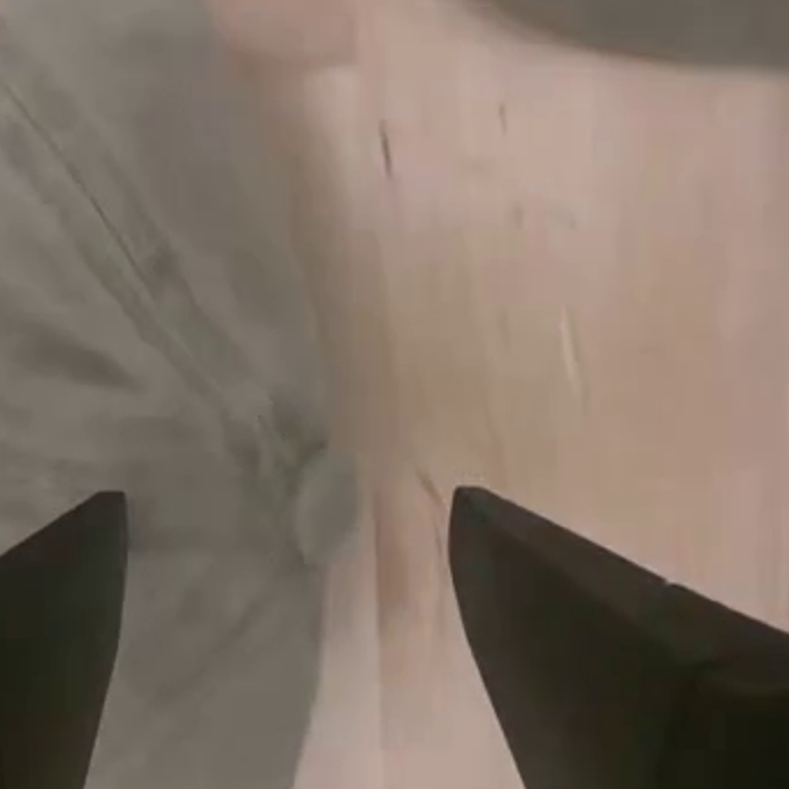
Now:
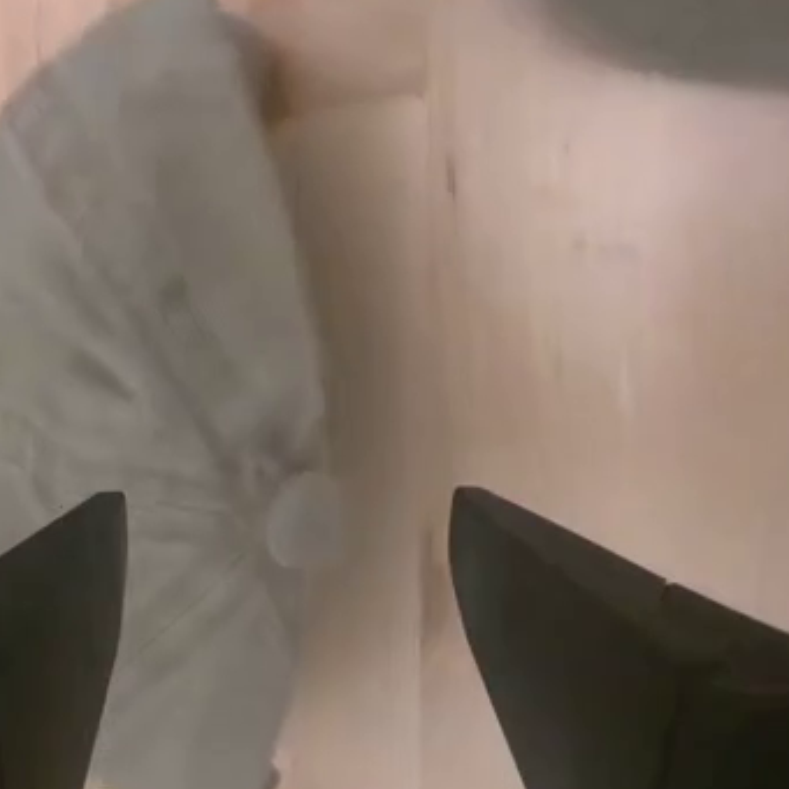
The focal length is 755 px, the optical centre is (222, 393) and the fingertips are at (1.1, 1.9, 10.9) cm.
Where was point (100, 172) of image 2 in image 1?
[71, 127]
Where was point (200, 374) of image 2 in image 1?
[203, 356]
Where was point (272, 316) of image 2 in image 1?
[274, 288]
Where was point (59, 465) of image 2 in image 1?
[35, 474]
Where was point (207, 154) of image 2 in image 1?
[193, 114]
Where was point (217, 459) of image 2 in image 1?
[235, 446]
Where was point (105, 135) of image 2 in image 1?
[71, 86]
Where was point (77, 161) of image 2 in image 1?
[40, 114]
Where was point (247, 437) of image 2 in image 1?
[262, 420]
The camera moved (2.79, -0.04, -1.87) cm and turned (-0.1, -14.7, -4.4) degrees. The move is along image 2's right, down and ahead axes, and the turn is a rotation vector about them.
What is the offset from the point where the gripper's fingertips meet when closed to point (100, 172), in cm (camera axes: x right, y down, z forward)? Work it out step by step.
Match in image 1: (71, 127)
Lens distortion: small
Without the rotation = (71, 127) rotated by (0.1, 14.7, 4.4) degrees = (287, 126)
Parallax in x = 287 - 100 = 187 px
Pixels from centre = 287 - 222 = 65 px
Depth = (focal length * move right - pixels from centre * move ahead) / parallax = (755 * 2.79 - 65 * (-1.87)) / 187 = (2106.45 - (-121.55)) / 187 = 2228 / 187 = 11.9 cm
Right of the camera = (x - centre x) * depth / focal length = (100 - 222) * 11.9 / 755 = -1.9 cm
Down from the camera = (y - centre y) * depth / focal length = (172 - 393) * 11.9 / 755 = -3.5 cm
From the fingertips = (right, down, depth) - fingertips = (-1.9, -3.5, 11.9) - (1.1, 1.9, 10.9) = (-3.0, -5.4, 1.0) cm
Is that point where the fingertips would close? no
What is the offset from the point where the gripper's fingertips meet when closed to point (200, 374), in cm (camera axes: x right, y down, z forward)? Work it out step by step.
Match in image 1: (203, 356)
Lens distortion: small
Without the rotation = (203, 356) rotated by (0.1, 14.7, 4.4) degrees = (403, 360)
Parallax in x = 403 - 200 = 203 px
Pixels from centre = 403 - 222 = 181 px
Depth = (focal length * move right - pixels from centre * move ahead) / parallax = (755 * 2.79 - 181 * (-1.87)) / 203 = (2106.45 - (-338.47)) / 203 = 2444.92 / 203 = 12.0 cm
Right of the camera = (x - centre x) * depth / focal length = (200 - 222) * 12.0 / 755 = -0.3 cm
Down from the camera = (y - centre y) * depth / focal length = (374 - 393) * 12.0 / 755 = -0.3 cm
From the fingertips = (right, down, depth) - fingertips = (-0.3, -0.3, 12.0) - (1.1, 1.9, 10.9) = (-1.4, -2.2, 1.1) cm
Is that point where the fingertips would close? no
